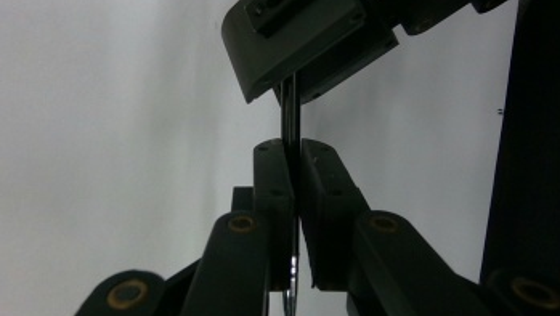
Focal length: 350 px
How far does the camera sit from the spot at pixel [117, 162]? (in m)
approximately 0.158 m
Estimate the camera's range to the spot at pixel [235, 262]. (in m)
approximately 0.058 m
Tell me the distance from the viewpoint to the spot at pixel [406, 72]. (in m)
approximately 0.169 m
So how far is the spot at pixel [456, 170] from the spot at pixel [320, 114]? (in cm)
approximately 7.3 cm
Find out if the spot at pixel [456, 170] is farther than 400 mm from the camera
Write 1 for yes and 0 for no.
0
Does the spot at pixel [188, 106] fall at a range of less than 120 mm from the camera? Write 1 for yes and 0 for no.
0
